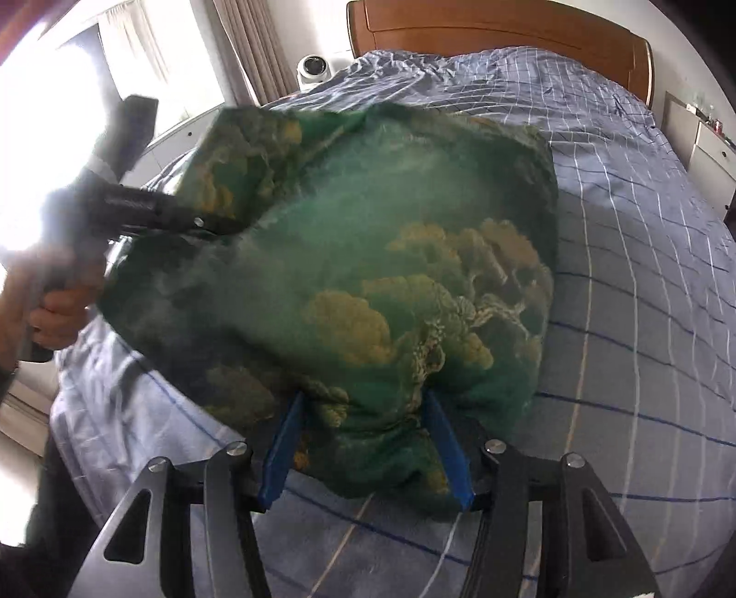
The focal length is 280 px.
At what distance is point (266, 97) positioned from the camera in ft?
5.323

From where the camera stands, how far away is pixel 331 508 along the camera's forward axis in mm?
113

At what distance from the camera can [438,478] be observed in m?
0.098

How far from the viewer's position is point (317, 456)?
103mm

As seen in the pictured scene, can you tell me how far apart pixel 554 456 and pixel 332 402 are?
4.30 inches

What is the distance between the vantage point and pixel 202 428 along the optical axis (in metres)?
0.160

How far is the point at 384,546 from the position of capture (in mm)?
95

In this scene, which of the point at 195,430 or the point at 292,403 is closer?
the point at 292,403

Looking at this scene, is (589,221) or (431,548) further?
(589,221)

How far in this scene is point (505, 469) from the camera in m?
0.062

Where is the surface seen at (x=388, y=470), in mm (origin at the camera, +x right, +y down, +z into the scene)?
(9, 60, 99)

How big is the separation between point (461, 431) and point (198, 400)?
0.110 m

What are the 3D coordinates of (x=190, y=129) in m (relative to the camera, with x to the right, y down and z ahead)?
(-1.269, -1.372, 1.422)

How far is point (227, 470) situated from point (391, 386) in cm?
6.2

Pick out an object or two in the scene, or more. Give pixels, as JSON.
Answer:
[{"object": "garment", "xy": [368, 275]}, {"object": "wooden headboard", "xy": [506, 27]}]

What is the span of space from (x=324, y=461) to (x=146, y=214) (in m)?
0.171

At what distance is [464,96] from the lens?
0.576 metres

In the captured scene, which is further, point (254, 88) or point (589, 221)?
point (254, 88)
